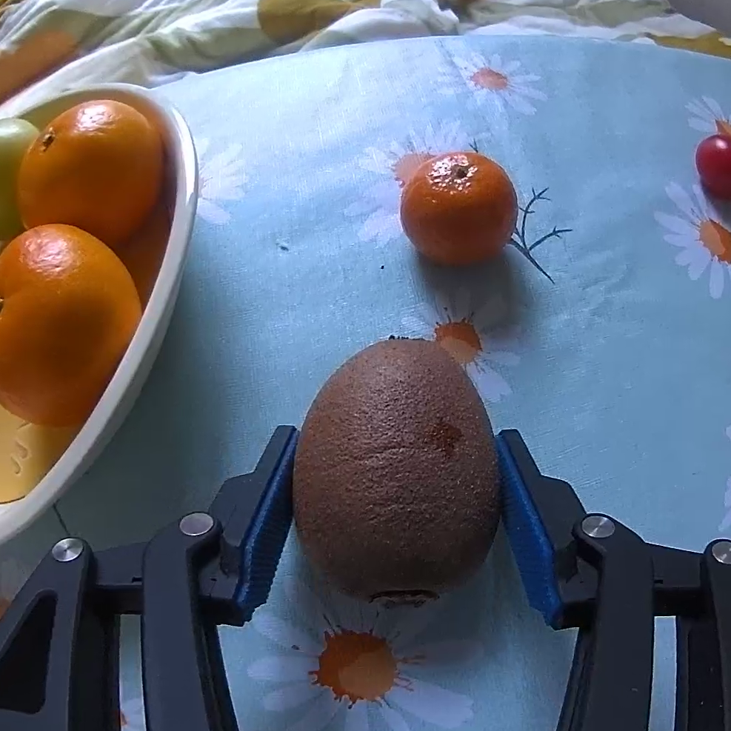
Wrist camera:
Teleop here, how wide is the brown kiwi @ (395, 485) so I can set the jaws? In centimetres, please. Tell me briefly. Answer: Edge to edge, the brown kiwi @ (395, 485) spans 4.6 cm.
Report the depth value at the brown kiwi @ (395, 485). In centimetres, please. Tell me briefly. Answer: The estimated depth of the brown kiwi @ (395, 485) from the camera is 8.9 cm.
